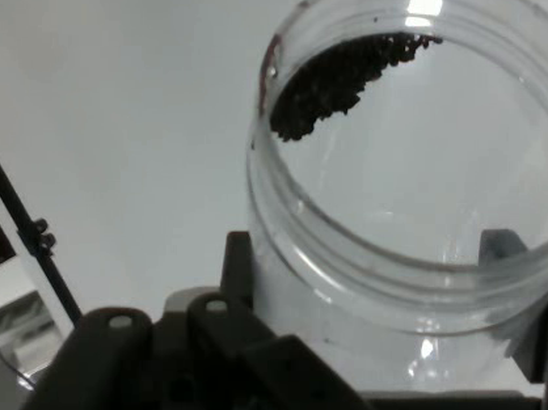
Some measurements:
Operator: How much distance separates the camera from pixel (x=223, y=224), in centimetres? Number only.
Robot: 102.0
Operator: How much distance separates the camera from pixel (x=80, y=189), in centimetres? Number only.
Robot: 99.9
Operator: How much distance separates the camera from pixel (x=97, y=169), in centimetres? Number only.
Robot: 99.1
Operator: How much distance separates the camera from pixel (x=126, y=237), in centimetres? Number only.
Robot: 102.8
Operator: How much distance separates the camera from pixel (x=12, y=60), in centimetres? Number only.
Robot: 93.4
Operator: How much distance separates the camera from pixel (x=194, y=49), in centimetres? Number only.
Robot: 93.2
